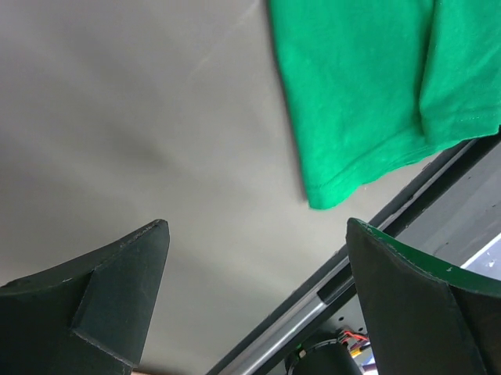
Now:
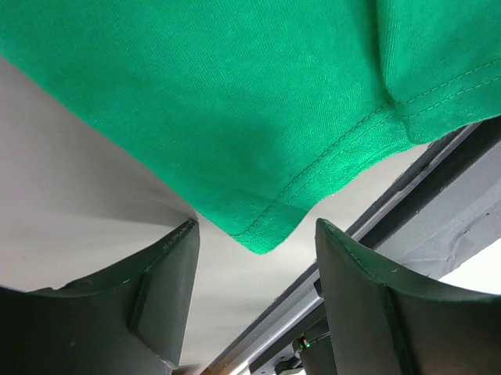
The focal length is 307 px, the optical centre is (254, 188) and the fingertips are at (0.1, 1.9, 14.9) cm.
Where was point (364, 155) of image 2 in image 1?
[394, 156]
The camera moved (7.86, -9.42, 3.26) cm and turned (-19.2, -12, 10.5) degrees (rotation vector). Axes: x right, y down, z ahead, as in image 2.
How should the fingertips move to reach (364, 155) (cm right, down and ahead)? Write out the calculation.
Match in image 1: (394, 156)
Lens distortion: small
Without the rotation = (394, 156) rotated by (19.2, 12, -10.5) degrees = (484, -10)
Disparity in y = -10 − 155 = -165 px
Pixels from centre = -10 − 188 = -198 px
Depth = (focal length × move down − pixels from centre × move ahead) / disparity = (307 × (-9.42) − (-198) × 3.26) / (-165) = (-2891.94 − (-645.48)) / (-165) = -2246.46 / (-165) = 13.6 cm
Right of the camera = (x − centre x) × depth / focal length = (364 − 254) × 13.6 / 307 = 4.9 cm
Down from the camera = (y − centre y) × depth / focal length = (155 − 188) × 13.6 / 307 = -1.5 cm
Offset = (right, down, depth) − fingertips = (4.9, -1.5, 13.6) − (0.1, 1.9, 14.9) = (4.8, -3.4, -1.3) cm
If I closed now, would that point be between the fingertips? no
